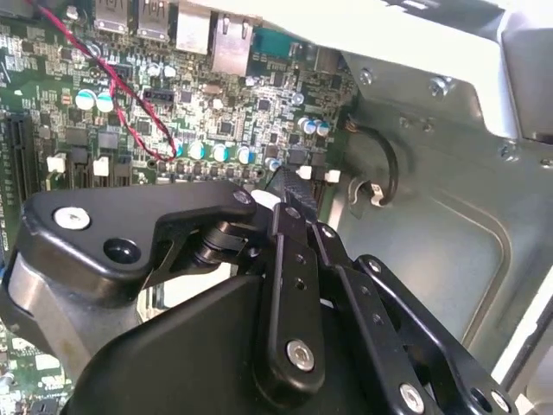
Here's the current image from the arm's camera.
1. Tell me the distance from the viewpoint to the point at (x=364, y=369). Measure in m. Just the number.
0.072
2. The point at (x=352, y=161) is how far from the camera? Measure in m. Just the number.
0.226
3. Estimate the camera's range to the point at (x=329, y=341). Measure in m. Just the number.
0.080
